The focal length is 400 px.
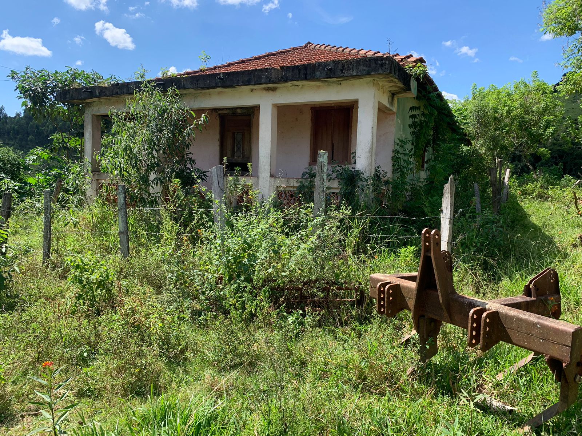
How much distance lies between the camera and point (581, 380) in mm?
2299

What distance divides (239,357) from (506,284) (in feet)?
10.3

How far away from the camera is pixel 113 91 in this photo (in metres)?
8.77

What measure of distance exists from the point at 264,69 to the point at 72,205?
4329 millimetres

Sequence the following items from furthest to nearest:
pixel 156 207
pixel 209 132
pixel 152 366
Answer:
pixel 209 132 → pixel 156 207 → pixel 152 366

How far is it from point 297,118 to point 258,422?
7831mm

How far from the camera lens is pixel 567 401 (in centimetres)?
221

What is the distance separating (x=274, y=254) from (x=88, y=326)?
2.04 m

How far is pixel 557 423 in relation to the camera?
8.24ft

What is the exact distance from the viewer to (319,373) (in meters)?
3.19

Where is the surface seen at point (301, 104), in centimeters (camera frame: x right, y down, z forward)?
(21, -240, 852)

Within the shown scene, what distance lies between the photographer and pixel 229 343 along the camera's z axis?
3.58 meters

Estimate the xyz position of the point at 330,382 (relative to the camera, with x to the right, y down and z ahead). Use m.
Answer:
(0.30, 1.23, 3.02)

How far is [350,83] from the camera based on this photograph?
709 centimetres

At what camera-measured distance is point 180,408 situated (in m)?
2.66

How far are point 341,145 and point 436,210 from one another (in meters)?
3.17

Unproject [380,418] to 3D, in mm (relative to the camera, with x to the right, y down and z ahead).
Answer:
(570, 1278, 2570)

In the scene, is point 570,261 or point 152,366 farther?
point 570,261

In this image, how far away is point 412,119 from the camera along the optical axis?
9.38 metres

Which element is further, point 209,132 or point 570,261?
point 209,132

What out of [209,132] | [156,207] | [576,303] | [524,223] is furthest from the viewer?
[209,132]

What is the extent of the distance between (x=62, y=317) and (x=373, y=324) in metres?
3.22

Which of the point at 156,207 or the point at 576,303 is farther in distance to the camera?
the point at 156,207
